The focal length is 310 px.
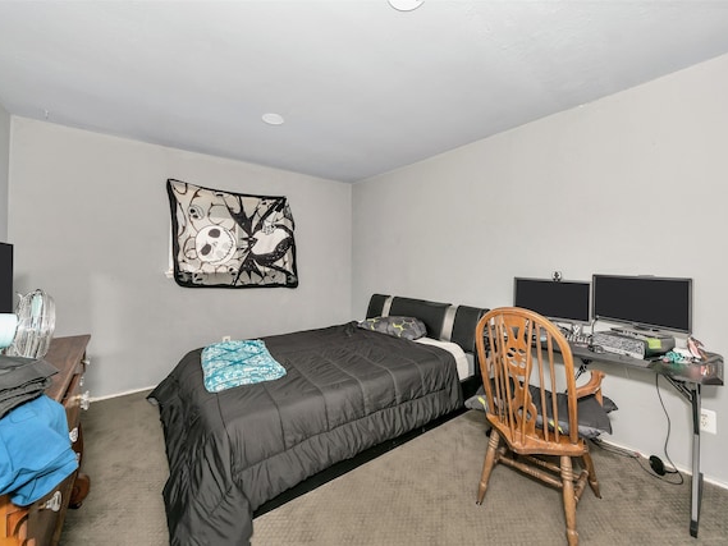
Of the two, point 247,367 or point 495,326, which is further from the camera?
point 247,367

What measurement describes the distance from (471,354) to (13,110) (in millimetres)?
4078

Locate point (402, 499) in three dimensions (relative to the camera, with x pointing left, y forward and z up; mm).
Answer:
(-210, 1685, -1217)

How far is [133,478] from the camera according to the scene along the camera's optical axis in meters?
1.89

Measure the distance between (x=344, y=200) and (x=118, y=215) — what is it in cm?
255

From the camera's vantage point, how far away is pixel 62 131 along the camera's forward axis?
2739 millimetres

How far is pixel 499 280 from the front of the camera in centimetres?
279

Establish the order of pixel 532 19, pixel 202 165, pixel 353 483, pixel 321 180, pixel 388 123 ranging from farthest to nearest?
pixel 321 180 → pixel 202 165 → pixel 388 123 → pixel 353 483 → pixel 532 19

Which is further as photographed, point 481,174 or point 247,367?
point 481,174

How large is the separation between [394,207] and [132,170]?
269 cm

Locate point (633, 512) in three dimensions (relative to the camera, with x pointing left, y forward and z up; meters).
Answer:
(-1.38, 1.56, -1.22)

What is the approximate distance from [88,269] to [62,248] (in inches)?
9.6

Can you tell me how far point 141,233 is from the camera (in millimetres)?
3099

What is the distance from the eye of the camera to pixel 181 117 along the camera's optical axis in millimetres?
2527

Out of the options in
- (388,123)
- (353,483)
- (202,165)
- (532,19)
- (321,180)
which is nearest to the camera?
(532,19)

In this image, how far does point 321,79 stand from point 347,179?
2325mm

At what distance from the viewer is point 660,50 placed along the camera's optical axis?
5.42 ft

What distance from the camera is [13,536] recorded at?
2.66ft

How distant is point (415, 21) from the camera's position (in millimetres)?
1488

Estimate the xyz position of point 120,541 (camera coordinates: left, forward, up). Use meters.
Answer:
(1.11, 1.48, -1.23)

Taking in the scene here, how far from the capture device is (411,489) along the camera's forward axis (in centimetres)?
176

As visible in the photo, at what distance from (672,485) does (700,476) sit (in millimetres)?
337
